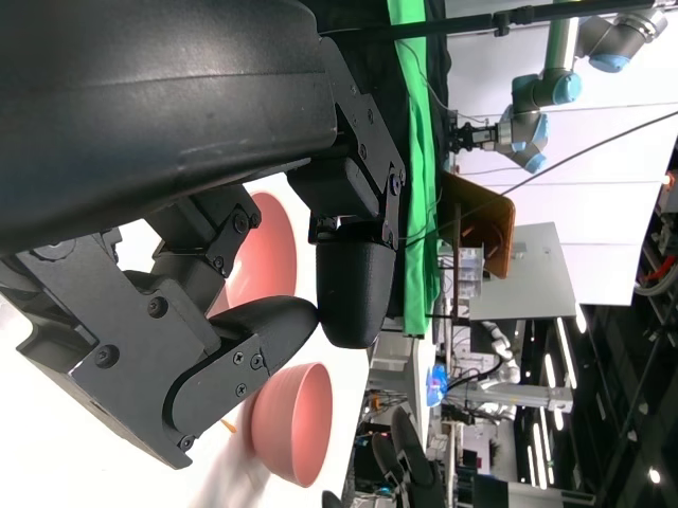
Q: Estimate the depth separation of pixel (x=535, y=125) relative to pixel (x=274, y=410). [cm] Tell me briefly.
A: 88.7 cm, approximately.
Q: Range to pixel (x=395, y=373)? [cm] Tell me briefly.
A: Close to 152.3 cm.
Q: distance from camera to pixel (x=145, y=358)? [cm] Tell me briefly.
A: About 8.1 cm.
